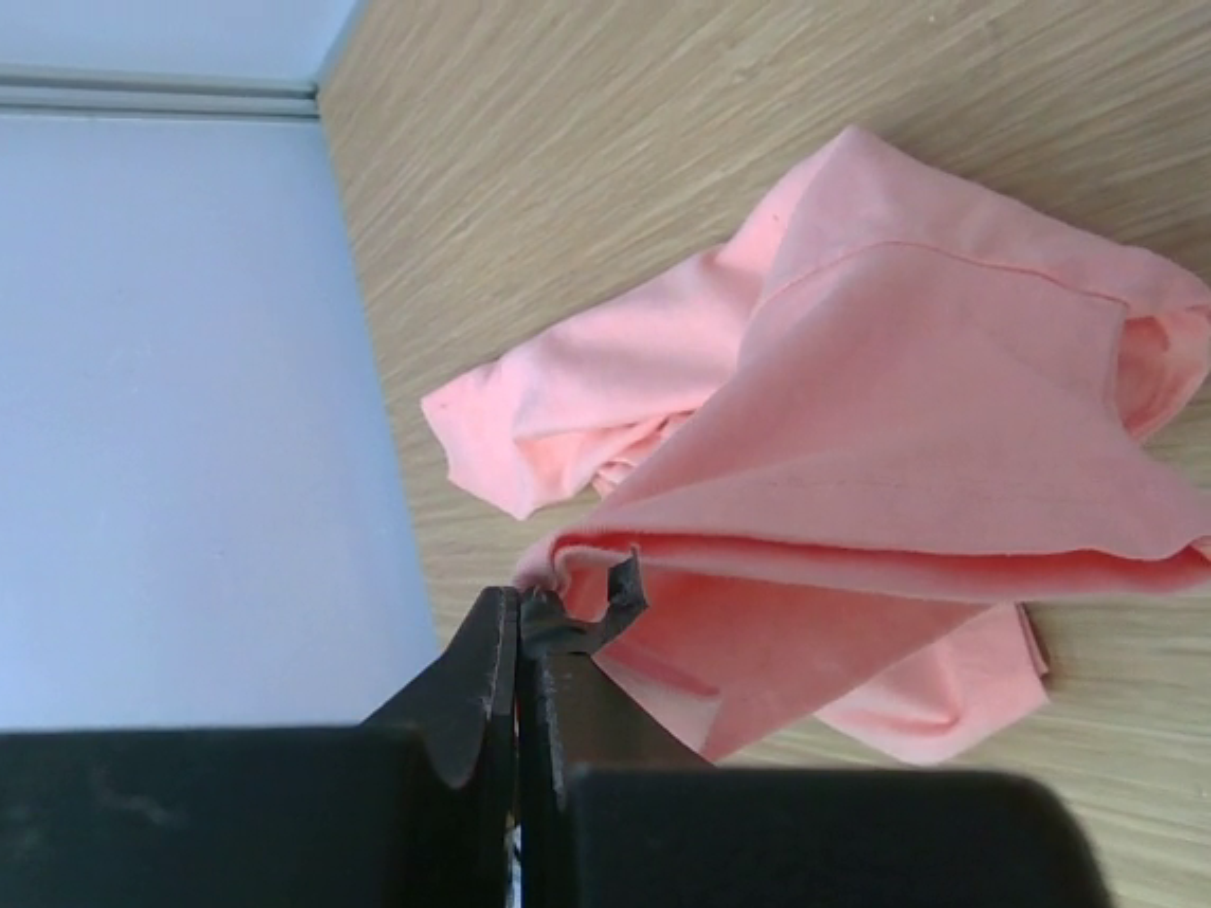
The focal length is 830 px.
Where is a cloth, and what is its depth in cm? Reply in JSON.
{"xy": [856, 428], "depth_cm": 19.0}
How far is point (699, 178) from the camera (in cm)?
40.3
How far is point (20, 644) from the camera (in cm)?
70.5
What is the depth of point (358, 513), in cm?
86.0
